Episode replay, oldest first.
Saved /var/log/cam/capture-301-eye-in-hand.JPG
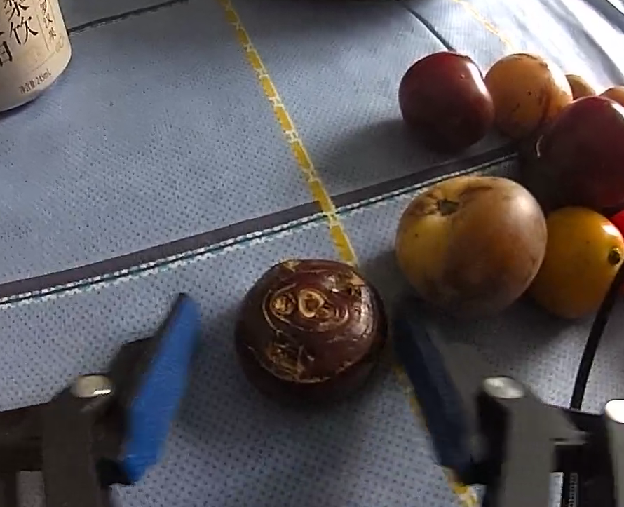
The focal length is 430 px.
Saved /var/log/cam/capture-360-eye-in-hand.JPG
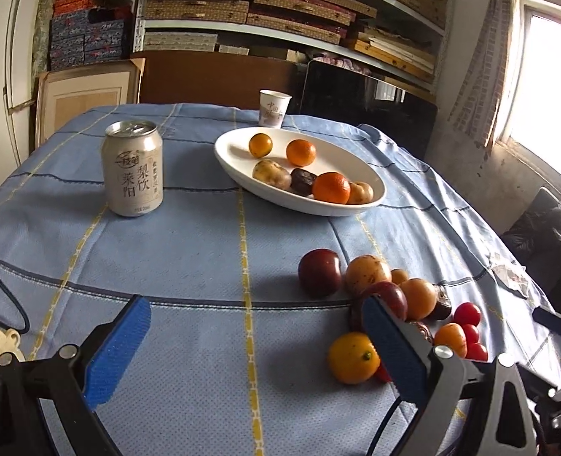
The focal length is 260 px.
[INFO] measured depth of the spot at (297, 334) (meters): 0.19
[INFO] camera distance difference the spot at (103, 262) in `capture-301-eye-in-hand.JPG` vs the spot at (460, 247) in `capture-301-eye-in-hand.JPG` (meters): 0.02
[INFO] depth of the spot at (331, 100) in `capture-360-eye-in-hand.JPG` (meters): 1.29
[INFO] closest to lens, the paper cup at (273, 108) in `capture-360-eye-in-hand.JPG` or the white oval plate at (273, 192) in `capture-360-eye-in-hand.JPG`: white oval plate
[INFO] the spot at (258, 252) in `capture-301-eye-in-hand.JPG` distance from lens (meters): 0.14
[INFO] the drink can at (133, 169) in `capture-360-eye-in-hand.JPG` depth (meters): 0.21
